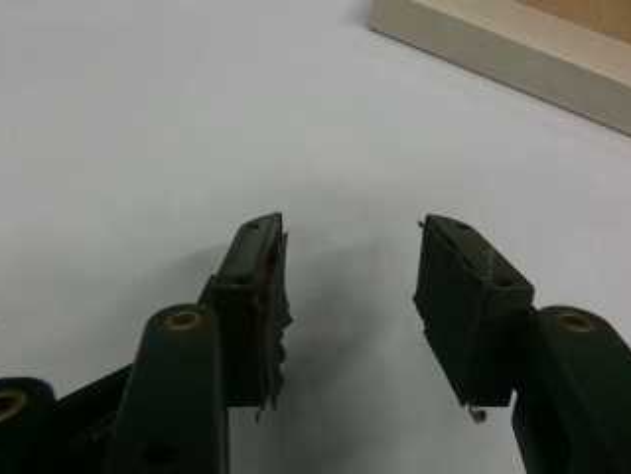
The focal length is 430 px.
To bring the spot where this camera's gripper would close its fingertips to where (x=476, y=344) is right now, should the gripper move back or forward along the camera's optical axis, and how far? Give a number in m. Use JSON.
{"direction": "back", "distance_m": 0.039}

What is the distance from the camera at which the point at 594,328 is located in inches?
2.67

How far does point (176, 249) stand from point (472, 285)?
9.1 cm

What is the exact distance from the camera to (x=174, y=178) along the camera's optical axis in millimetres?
144

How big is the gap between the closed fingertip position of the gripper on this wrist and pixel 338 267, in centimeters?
2.0

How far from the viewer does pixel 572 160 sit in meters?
0.160

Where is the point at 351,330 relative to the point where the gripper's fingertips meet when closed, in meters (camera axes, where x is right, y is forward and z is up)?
(0.001, 0.011, -0.020)

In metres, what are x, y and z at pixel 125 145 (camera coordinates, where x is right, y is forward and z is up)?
(-0.066, 0.149, 0.032)

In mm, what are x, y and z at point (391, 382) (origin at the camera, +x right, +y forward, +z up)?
(21, 119, -40)

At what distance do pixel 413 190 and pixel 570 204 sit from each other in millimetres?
57

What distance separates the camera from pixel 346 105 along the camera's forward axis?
16.4 cm

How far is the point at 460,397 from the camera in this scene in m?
0.079

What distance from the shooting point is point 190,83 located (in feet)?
0.536

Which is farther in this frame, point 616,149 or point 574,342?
point 616,149

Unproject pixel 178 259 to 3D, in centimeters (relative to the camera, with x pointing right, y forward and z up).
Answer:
(-4.2, 13.1, -0.7)

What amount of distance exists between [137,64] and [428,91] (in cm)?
11.5

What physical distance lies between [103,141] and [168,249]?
1.97 inches

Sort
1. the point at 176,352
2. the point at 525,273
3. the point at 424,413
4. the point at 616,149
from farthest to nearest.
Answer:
1. the point at 616,149
2. the point at 525,273
3. the point at 424,413
4. the point at 176,352

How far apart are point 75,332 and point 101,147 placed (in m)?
0.065

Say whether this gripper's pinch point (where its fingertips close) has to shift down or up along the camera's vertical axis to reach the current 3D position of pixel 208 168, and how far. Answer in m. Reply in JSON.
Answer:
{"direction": "up", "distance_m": 0.031}

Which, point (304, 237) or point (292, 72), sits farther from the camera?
point (292, 72)

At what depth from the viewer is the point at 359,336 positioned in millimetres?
124

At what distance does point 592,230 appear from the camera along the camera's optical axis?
0.480ft

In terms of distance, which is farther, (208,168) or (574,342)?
(208,168)

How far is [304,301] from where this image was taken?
128mm

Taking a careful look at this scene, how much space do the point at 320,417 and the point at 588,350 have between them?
0.071 m

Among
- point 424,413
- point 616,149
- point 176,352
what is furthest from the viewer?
point 616,149
